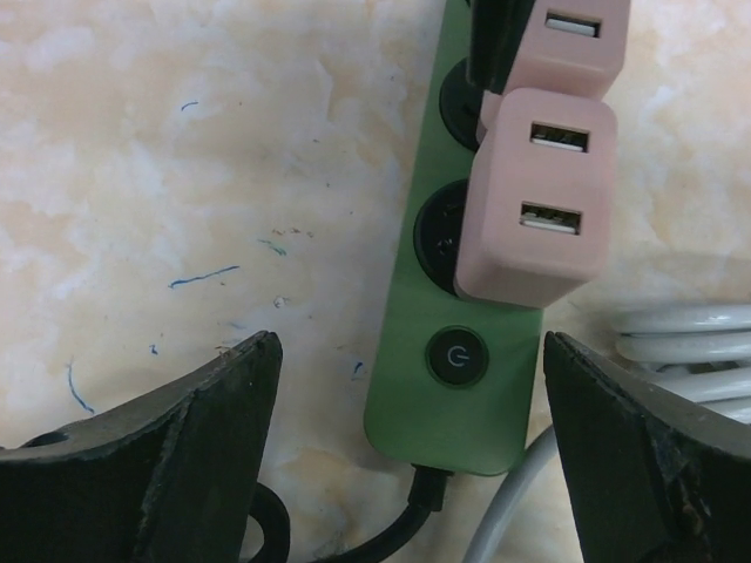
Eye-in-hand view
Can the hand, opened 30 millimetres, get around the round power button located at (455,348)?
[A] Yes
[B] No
A
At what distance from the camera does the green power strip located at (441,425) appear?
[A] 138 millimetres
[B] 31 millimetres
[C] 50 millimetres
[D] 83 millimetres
A
